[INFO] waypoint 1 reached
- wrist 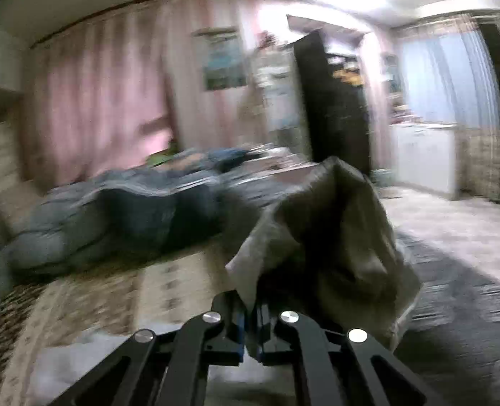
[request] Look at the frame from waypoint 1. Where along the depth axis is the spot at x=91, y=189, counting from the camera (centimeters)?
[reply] 117cm
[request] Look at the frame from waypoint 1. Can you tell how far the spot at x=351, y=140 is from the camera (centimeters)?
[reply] 212cm
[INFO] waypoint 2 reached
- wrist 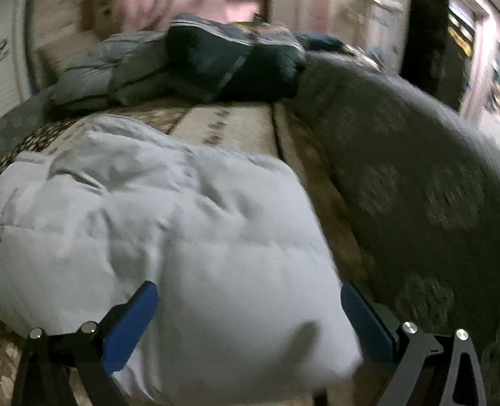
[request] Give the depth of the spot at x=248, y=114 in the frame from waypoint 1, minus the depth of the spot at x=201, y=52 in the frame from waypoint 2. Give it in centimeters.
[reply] 128cm
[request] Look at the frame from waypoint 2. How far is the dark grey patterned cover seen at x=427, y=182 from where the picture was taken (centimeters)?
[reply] 19cm
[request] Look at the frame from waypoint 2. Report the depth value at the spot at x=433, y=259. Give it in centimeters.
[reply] 16cm
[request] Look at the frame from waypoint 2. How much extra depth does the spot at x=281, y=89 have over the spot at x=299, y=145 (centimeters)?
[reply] 25cm
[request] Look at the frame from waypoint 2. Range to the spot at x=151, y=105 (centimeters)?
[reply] 78cm
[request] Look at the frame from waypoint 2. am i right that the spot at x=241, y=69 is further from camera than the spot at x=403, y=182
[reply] yes
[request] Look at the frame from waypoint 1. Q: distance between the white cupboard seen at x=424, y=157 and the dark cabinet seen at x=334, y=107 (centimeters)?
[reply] 147cm
